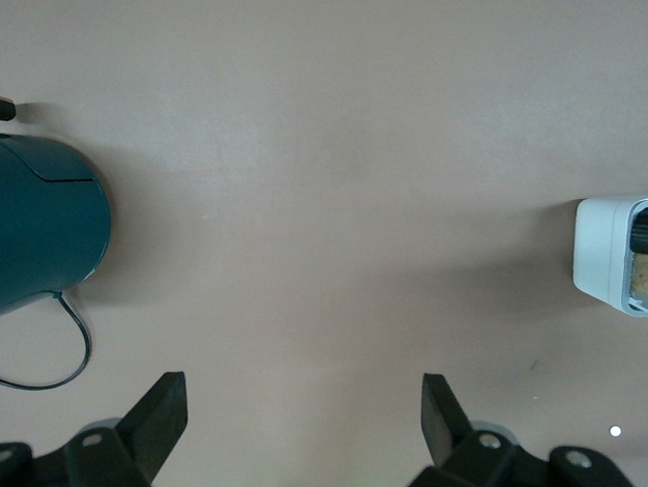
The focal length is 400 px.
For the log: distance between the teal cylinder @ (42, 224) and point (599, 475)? Around 530 mm
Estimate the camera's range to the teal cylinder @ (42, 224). Around 453 mm
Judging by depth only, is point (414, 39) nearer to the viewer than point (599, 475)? No
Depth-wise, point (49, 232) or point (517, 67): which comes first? Point (49, 232)
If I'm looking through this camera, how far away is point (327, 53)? Around 564 mm
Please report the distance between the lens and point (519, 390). Around 639 mm
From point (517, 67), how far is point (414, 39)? Around 152 mm
